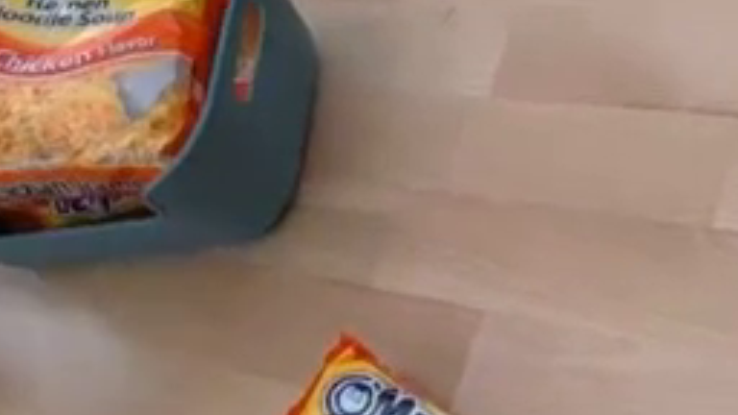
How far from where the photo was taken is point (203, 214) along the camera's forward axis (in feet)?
1.312

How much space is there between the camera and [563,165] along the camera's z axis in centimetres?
37.8

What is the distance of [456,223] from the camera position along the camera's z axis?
0.392 m

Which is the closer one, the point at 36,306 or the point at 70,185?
the point at 70,185

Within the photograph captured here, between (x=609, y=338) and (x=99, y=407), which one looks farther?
(x=99, y=407)

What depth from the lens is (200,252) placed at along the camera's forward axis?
0.453m

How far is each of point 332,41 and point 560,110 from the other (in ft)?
0.439

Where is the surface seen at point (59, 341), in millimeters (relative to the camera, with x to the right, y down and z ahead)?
(-148, 66, 476)

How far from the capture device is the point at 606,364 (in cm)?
33.1

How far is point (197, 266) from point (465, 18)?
6.65 inches

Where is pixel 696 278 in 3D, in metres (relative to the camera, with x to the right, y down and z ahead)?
(0.119, 0.025, 0.328)

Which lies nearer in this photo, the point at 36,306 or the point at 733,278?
the point at 733,278

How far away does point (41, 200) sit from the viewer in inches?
16.72

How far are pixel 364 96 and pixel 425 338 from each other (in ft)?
0.424

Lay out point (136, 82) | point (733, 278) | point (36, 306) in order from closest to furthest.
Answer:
point (733, 278) < point (136, 82) < point (36, 306)

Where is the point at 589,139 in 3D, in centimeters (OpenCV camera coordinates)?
(9.0, -2.8, 37.7)

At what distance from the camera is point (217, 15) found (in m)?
0.420

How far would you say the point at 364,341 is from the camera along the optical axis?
0.388m

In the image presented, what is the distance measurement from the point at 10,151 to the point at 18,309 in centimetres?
11.4

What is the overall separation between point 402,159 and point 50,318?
198mm

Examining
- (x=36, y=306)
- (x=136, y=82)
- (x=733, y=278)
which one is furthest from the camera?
(x=36, y=306)

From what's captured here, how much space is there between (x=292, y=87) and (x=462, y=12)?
8.5 cm

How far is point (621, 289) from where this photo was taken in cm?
34.2
